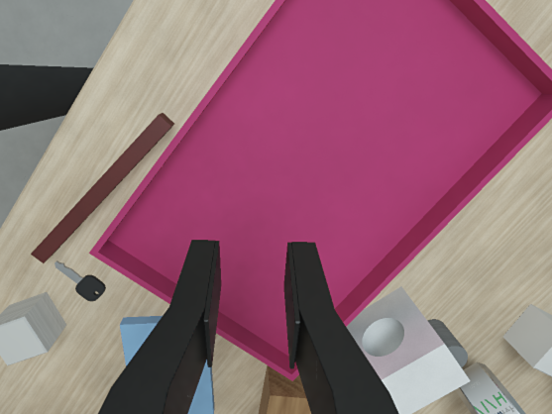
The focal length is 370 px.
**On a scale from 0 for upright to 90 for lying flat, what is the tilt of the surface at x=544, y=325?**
0 deg.

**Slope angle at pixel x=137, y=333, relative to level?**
0 deg.

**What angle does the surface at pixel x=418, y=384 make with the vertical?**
90 deg.

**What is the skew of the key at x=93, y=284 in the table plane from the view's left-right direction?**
46 deg.

